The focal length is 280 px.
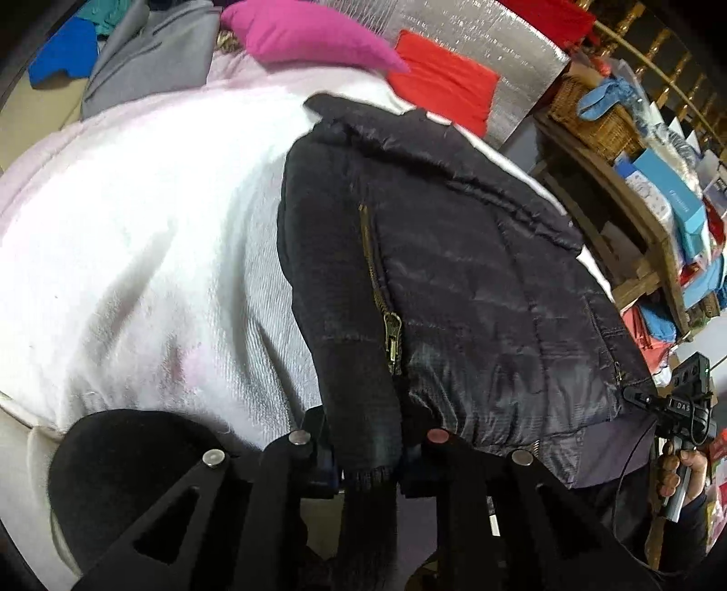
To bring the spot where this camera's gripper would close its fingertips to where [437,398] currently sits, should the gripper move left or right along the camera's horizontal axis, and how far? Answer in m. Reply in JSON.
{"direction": "right", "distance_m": 0.042}

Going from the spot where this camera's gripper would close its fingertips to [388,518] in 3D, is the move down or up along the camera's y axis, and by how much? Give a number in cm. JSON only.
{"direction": "down", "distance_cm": 2.1}

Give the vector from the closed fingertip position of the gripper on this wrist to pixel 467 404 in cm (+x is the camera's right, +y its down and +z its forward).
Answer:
(6.3, 2.2, 2.5)

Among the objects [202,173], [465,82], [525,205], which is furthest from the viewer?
[465,82]

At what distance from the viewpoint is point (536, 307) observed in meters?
0.229

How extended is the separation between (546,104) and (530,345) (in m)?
1.138

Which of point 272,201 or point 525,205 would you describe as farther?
point 525,205

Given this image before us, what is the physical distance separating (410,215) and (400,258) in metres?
0.057

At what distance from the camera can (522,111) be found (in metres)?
0.781

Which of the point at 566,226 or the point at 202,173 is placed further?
the point at 566,226

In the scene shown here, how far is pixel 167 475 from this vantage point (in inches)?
3.62

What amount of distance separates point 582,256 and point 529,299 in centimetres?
50.3

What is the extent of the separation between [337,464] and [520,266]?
0.264 metres

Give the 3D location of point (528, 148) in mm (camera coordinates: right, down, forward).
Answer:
(756, -751, 959)

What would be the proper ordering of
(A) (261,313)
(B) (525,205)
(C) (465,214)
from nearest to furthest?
(A) (261,313), (C) (465,214), (B) (525,205)

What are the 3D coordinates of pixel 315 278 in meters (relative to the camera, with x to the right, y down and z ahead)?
(-0.021, -0.014, 0.118)

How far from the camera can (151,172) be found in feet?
0.574

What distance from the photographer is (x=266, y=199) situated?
206mm

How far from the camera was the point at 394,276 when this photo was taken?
0.175 m

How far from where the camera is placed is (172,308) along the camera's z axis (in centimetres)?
13.2

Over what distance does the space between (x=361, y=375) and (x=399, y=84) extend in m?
0.898

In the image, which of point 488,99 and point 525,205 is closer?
point 525,205

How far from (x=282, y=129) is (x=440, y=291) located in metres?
0.278

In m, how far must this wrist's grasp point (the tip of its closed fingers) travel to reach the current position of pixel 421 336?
0.049

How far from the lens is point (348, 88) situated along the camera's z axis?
0.453m

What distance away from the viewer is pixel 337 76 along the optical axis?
0.434 metres

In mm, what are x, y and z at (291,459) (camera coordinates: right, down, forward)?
(-20, 41, 68)
